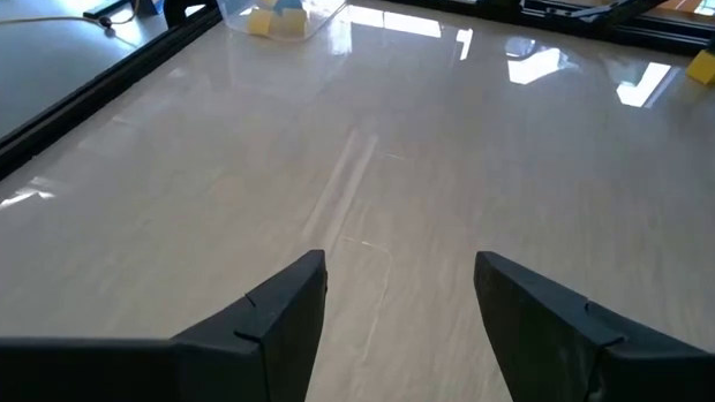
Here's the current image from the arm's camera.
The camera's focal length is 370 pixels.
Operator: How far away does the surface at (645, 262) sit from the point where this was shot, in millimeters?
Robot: 281 millimeters, roughly.
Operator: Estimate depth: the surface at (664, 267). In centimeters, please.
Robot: Looks like 27.9 centimeters.
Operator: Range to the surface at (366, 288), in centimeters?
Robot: Depth: 25.6 centimeters.
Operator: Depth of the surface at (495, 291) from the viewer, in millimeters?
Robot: 90 millimeters.
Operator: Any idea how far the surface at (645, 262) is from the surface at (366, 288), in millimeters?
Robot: Straight line: 215 millimeters.
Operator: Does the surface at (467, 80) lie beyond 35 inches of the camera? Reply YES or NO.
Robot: NO.
